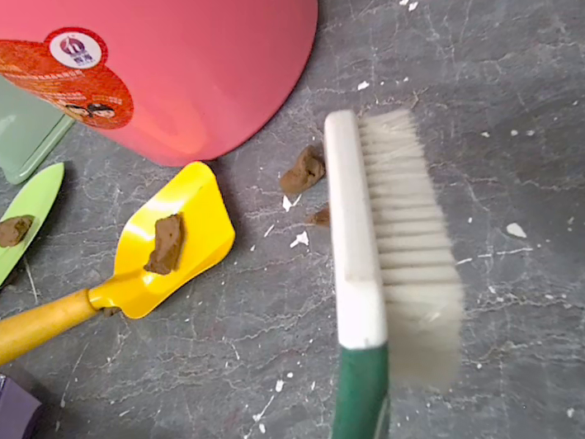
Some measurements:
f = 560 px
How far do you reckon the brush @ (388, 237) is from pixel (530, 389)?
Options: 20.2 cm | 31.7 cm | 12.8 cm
12.8 cm
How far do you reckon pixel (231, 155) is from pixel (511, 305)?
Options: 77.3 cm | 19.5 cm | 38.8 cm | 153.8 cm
19.5 cm
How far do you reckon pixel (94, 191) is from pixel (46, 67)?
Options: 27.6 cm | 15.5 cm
15.5 cm
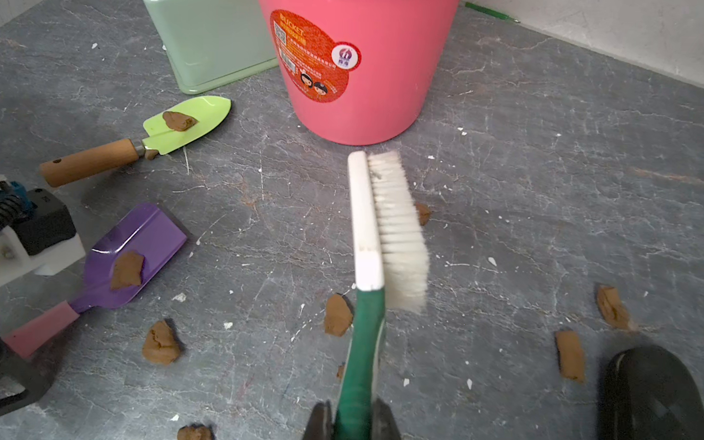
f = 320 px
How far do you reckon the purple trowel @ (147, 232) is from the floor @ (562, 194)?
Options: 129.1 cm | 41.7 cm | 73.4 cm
41.7 cm
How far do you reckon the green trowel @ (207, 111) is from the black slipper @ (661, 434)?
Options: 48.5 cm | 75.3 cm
48.5 cm
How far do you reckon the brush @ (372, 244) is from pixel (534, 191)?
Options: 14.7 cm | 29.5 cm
29.5 cm
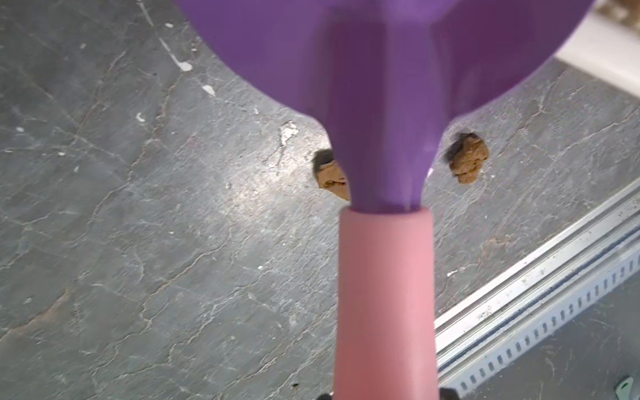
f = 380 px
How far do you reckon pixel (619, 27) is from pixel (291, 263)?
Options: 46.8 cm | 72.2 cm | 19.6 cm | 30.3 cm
19.6 cm
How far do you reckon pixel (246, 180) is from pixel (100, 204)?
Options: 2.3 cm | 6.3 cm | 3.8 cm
6.3 cm
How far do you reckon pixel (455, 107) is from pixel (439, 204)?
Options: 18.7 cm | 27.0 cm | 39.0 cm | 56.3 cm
18.7 cm
